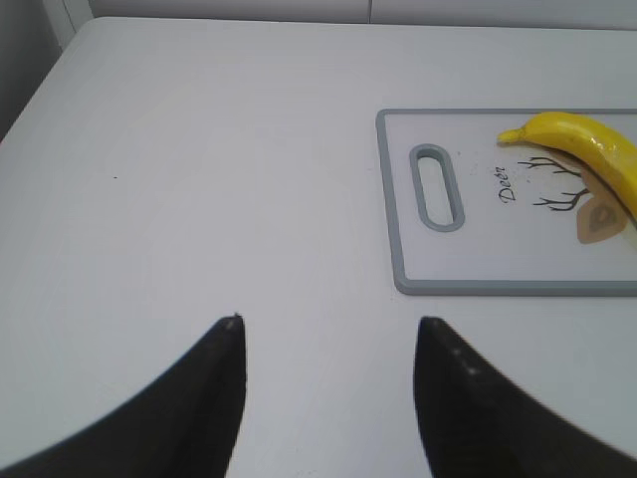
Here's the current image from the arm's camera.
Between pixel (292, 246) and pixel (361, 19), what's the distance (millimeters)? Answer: 403
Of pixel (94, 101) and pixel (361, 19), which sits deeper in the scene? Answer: pixel (361, 19)
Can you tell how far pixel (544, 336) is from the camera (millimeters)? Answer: 371
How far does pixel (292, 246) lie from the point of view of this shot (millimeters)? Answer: 422
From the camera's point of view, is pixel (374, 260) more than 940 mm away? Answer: no
